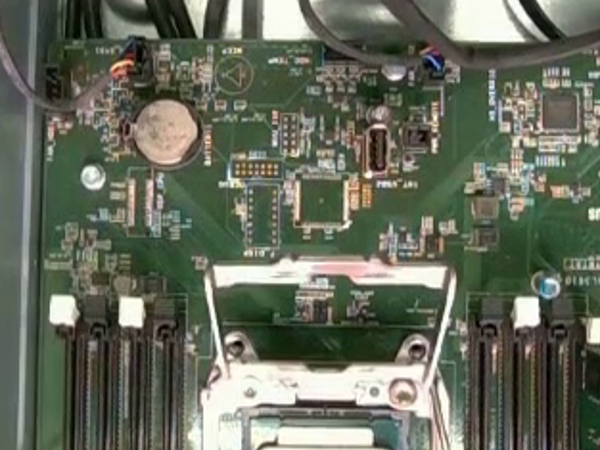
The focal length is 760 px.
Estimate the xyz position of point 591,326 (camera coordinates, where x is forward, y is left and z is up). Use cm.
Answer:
(21.8, -8.3, -2.9)

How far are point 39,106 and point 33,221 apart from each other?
39mm

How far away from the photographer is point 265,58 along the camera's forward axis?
0.781 ft

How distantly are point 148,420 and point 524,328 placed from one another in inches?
4.63

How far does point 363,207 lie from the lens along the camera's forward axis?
238 millimetres

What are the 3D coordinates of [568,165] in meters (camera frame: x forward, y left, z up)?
(0.236, -0.084, 0.019)

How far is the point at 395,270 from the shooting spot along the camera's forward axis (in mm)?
234

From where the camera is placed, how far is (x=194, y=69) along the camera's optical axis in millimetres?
239

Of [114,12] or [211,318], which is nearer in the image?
[211,318]

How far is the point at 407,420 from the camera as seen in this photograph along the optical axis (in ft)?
0.77

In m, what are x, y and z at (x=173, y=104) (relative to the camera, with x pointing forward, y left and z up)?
(0.233, 0.039, 0.038)

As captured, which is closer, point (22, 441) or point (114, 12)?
point (22, 441)

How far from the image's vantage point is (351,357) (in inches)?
9.38

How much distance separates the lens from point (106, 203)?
0.787ft

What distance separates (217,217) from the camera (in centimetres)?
23.9

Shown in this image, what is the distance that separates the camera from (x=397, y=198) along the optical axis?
23.8 centimetres

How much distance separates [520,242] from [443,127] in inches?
1.69

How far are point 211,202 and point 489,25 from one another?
10.9cm

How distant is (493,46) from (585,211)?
59 millimetres

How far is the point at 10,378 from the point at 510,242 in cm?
15.7
